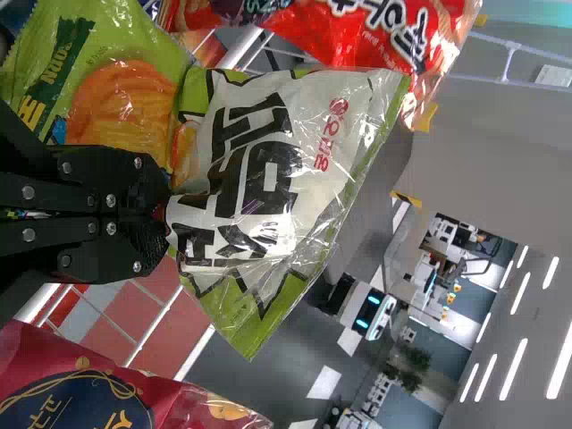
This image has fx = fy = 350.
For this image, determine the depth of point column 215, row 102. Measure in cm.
Roughly 19.7cm.
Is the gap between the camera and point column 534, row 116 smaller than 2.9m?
Yes.
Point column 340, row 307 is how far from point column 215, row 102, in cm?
Roughly 355.6cm.
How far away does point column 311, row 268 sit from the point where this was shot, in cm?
Roughly 17.4cm.
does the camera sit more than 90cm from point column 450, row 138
Yes.
